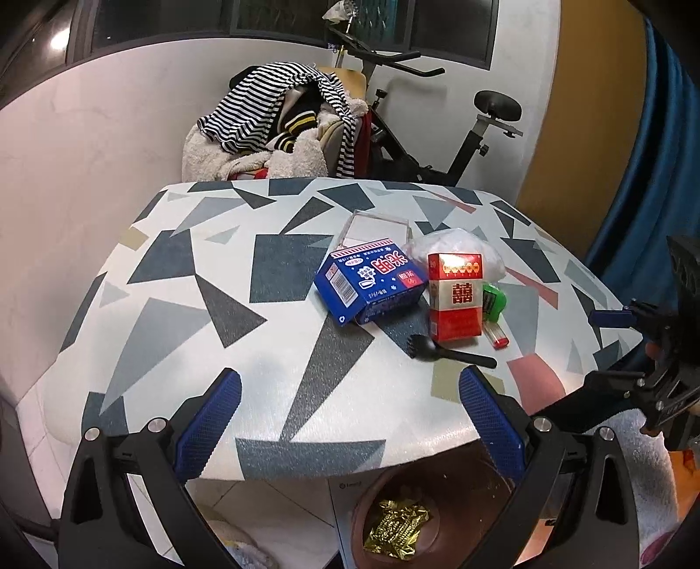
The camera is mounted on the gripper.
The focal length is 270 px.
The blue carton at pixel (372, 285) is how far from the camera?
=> 10.5 in.
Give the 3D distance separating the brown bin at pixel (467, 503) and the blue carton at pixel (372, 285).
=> 18.7 in.
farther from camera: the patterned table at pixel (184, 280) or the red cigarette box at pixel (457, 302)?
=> The patterned table.
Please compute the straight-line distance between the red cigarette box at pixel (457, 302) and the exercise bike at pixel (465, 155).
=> 38.3 in.
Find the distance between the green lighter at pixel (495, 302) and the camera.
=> 10.6 in.
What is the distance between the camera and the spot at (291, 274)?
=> 13.0 in.
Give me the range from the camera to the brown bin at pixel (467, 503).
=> 14.2 in.
